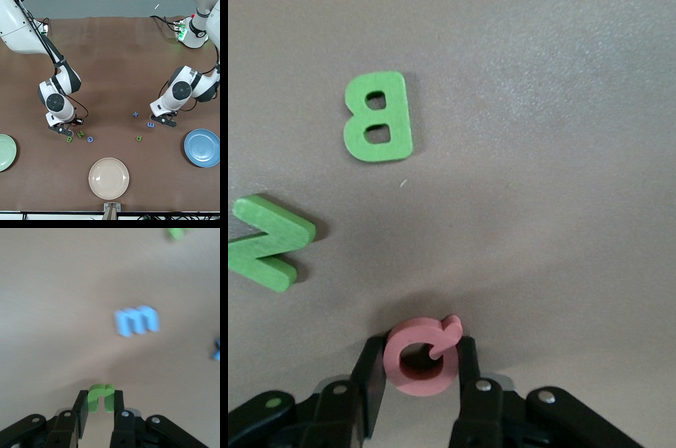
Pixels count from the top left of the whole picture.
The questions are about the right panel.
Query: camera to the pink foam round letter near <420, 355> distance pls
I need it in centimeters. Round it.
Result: 15 cm
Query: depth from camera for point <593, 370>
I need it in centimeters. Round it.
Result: 16 cm
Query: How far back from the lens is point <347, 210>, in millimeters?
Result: 144 mm
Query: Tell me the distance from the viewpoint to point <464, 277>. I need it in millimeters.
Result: 152 mm
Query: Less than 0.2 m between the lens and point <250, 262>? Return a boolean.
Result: True
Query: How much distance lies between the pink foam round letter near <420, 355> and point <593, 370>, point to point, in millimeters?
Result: 78 mm
